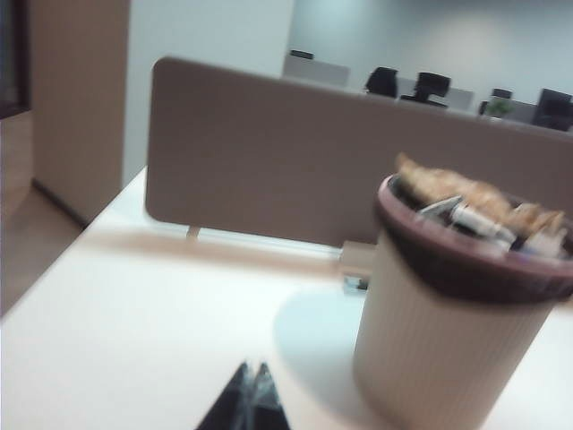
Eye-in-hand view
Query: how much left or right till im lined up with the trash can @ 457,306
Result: The horizontal offset in the image from the tool tip to the trash can @ 457,306 is 7.0 in to the right.
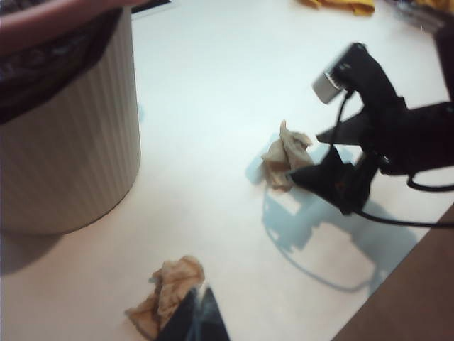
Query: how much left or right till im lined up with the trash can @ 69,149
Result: The horizontal offset in the image from the tool tip to the trash can @ 69,149 is 4.3 in to the left.
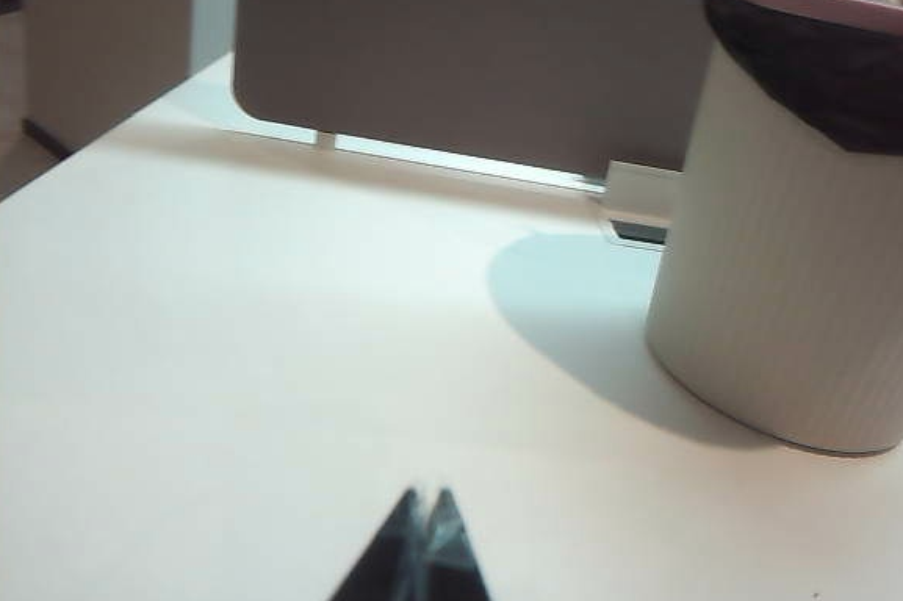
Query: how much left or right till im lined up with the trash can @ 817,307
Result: The horizontal offset in the image from the tool tip to the trash can @ 817,307 is 7.4 in to the right.
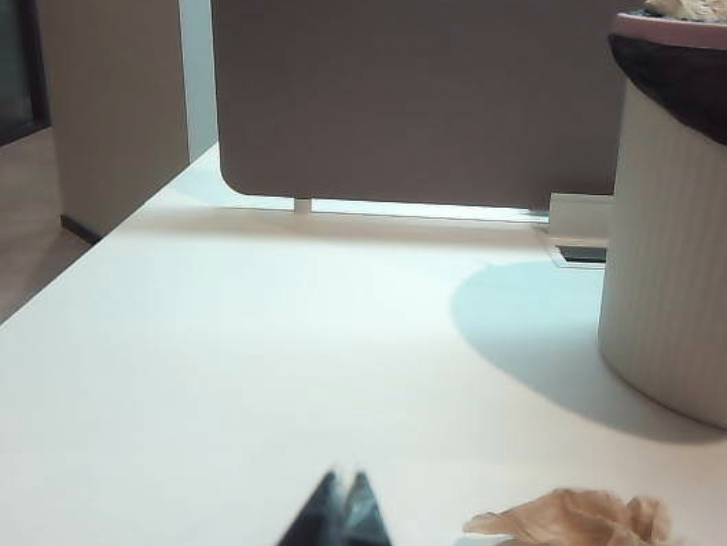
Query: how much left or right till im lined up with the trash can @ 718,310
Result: The horizontal offset in the image from the tool tip to the trash can @ 718,310 is 8.1 in to the right.
